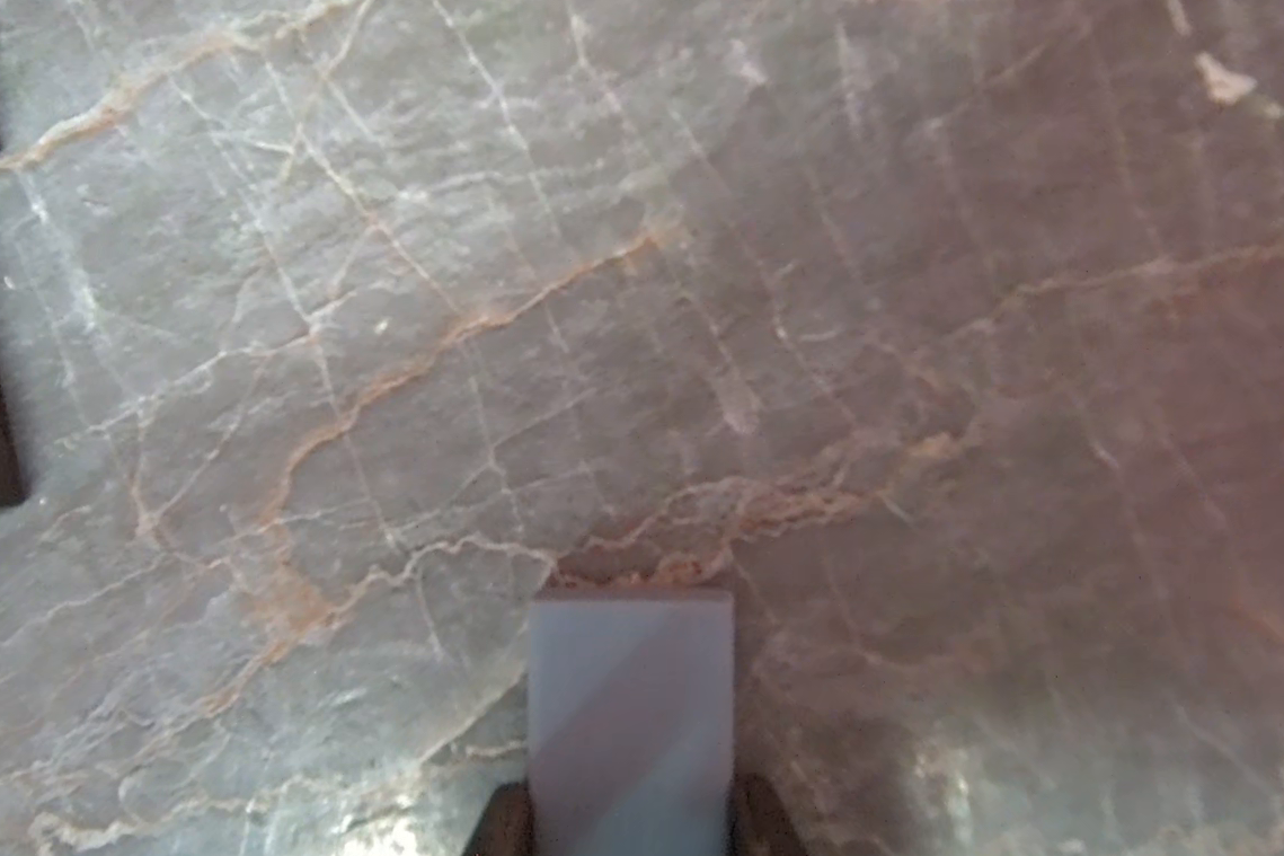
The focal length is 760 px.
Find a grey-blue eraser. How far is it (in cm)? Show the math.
Position in the image: (629, 653)
Opposite edges: (531, 803), (727, 803)
Apparent size = 727 − 531 = 196 px
Physical size ≈ 2.3 cm
Depth = focal length × physical size ÷ apparent size = 760 × 2.3 ÷ 196 = 8.9 cm
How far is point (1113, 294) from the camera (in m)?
0.096
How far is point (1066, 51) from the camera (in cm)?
9.7
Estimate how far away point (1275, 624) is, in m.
0.093
